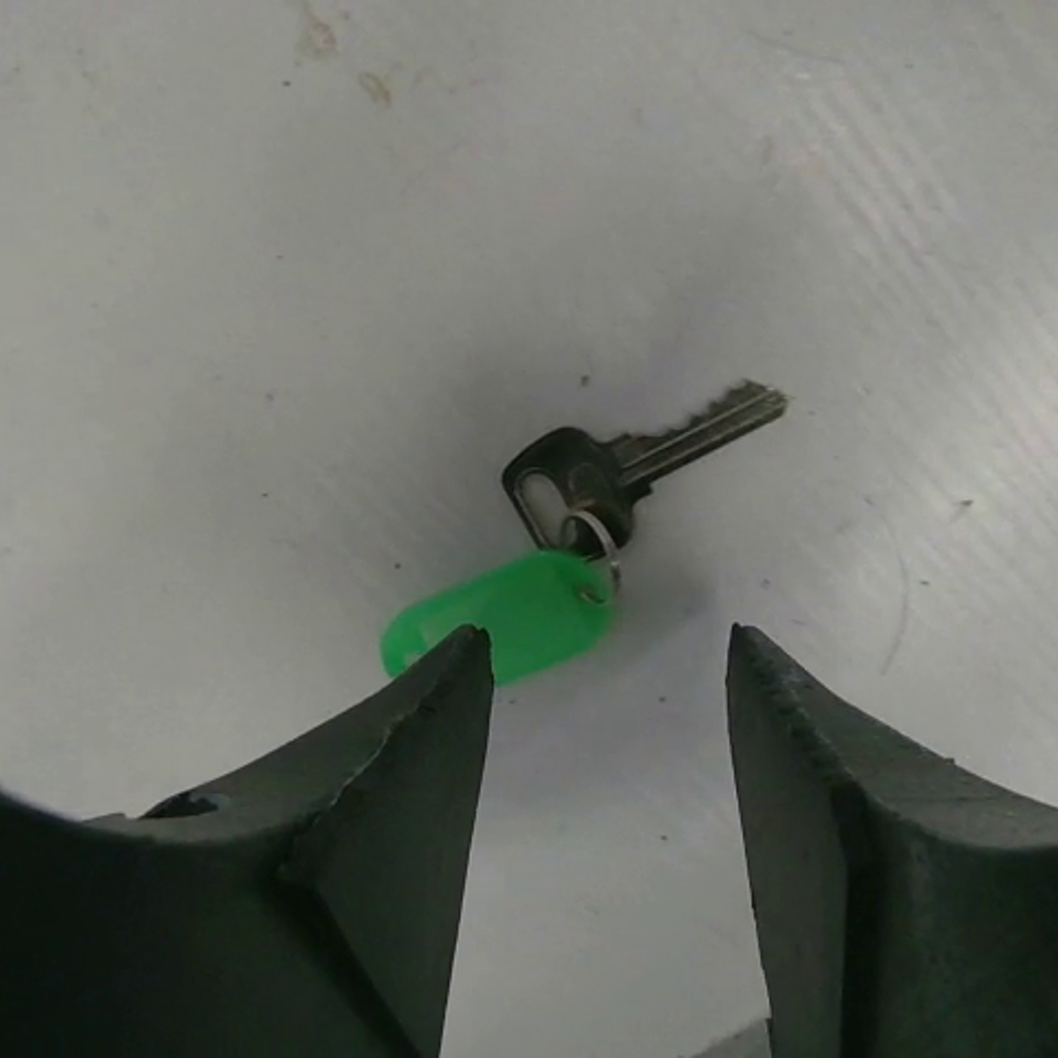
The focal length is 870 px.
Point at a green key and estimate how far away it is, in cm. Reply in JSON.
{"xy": [545, 607], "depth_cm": 16.2}
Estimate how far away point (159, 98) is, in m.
0.15
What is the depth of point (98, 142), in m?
0.15
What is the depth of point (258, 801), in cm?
7.2
